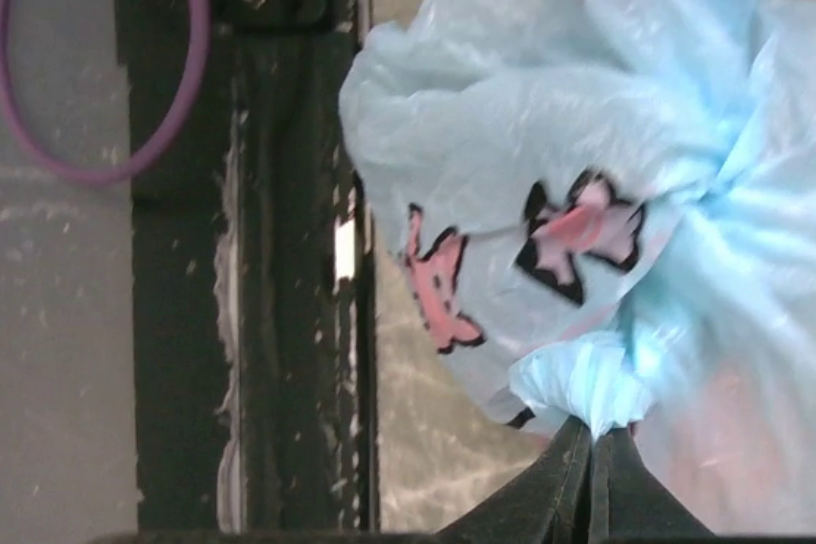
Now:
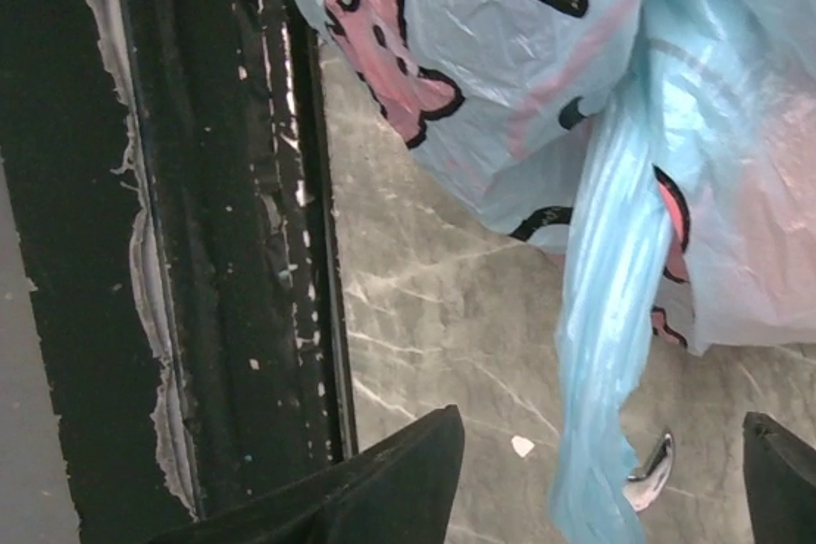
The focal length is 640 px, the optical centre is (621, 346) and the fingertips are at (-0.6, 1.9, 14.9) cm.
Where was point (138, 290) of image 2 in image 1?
[221, 501]
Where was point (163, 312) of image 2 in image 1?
[238, 517]
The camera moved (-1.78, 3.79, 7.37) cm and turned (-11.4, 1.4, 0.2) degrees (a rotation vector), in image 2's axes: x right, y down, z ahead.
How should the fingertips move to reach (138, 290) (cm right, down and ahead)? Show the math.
Same point in image 1: (221, 501)
Lens distortion: small
Without the rotation = (221, 501) rotated by (11.4, -1.4, -0.2) degrees = (211, 373)
Shift in y = 373 - 290 = 83 px
Pixels from centre = 373 - 346 = 27 px
Depth = (focal length × move down - pixels from centre × move ahead) / shift = (640 × 3.79 - 27 × 7.37) / 83 = (2425.6 - 198.99) / 83 = 2226.61 / 83 = 26.8 cm
Right of the camera ≈ -20.5 cm
Down from the camera ≈ -2.4 cm
From the fingertips = (right, down, depth) - fingertips = (-20.5, -2.4, 26.8) - (-0.6, 1.9, 14.9) = (-19.9, -4.3, 11.9) cm
Is that point where the fingertips would close? no
